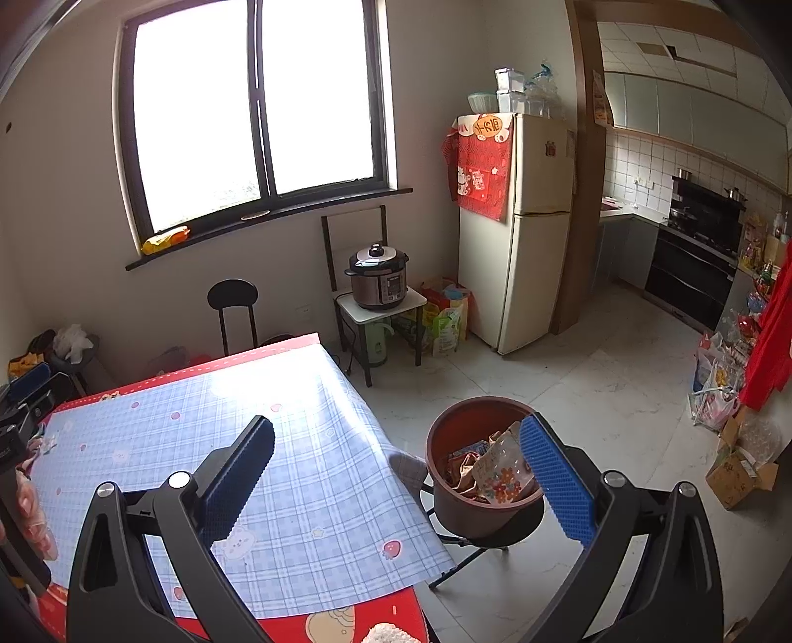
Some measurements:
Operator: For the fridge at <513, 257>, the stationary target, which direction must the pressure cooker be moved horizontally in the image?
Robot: right
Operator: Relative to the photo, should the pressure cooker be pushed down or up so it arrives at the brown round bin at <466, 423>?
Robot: down
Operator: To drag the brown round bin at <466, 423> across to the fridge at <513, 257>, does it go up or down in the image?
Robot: up
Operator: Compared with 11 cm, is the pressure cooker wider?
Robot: yep
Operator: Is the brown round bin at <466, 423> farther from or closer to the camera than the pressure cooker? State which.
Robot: closer
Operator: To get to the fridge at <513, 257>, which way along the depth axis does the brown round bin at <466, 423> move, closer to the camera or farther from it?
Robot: farther
